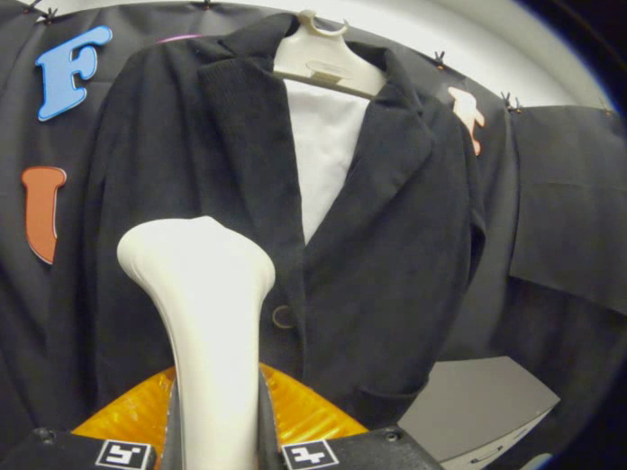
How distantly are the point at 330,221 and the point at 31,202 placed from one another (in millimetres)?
755

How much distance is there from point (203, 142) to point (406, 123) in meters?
0.191

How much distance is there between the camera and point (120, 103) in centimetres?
20.1

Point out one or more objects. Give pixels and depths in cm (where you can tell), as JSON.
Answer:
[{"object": "cream hanger", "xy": [324, 59]}, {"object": "garment steamer", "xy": [207, 320], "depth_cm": 11.3}, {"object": "white shirt", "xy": [329, 149], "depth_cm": 25.1}, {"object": "jacket", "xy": [198, 194], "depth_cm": 20.8}]

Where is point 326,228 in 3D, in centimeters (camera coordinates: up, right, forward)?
(0.6, 1.1, 23.2)

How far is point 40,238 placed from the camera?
50.5cm

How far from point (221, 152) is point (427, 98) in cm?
27.3

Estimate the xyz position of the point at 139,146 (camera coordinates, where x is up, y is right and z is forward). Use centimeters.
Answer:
(8.6, -13.2, 19.6)

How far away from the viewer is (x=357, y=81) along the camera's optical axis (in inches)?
11.00

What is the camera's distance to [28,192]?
48.3 centimetres

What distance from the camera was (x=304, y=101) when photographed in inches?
9.73

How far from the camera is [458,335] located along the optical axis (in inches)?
39.35

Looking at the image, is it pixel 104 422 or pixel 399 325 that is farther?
pixel 399 325

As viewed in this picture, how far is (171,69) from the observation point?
0.212m

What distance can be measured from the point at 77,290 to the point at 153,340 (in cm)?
9.4

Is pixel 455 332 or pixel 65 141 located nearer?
pixel 65 141

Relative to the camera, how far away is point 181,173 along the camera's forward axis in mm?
205
